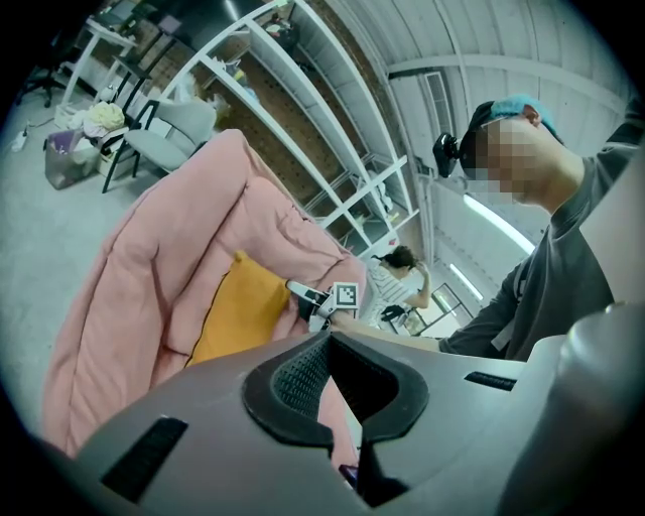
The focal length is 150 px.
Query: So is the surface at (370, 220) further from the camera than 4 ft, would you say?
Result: yes
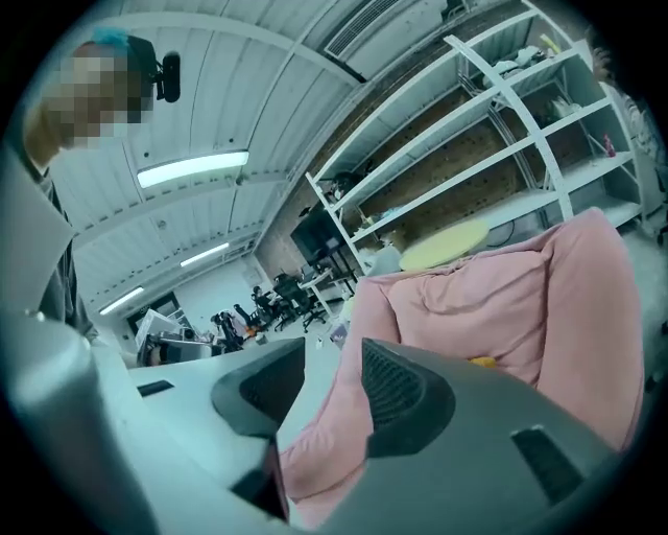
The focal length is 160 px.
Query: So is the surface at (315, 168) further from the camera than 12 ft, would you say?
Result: no
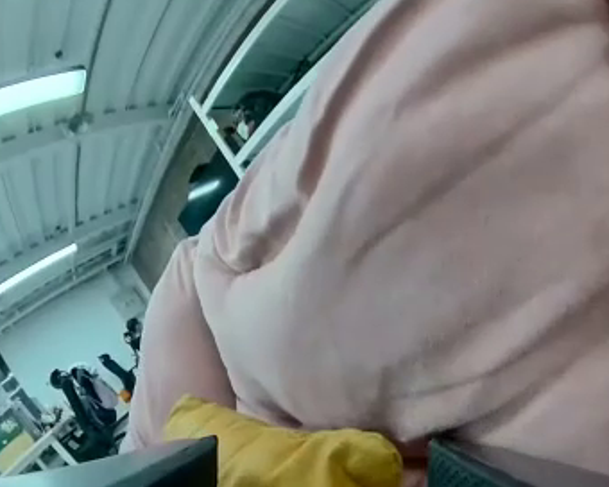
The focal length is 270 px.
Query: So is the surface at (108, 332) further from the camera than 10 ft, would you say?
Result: yes
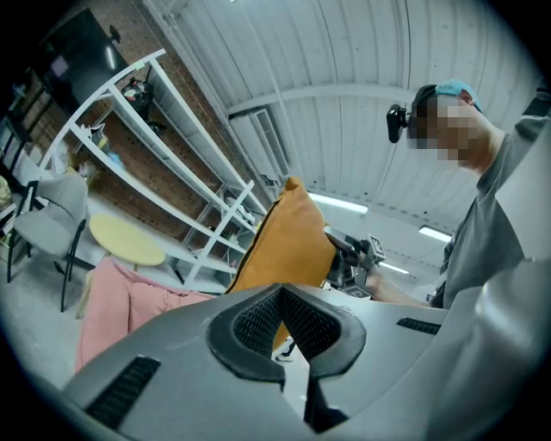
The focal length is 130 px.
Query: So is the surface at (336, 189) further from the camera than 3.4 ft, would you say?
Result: yes
